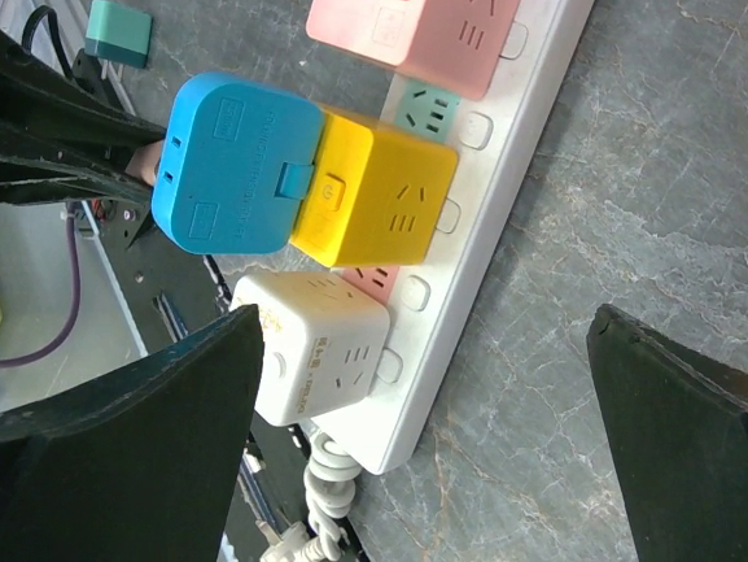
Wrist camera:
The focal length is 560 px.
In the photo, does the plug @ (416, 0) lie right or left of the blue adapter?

right

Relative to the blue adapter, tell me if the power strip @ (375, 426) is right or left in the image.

right

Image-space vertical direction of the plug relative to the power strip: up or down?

up

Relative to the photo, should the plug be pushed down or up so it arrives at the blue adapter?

down

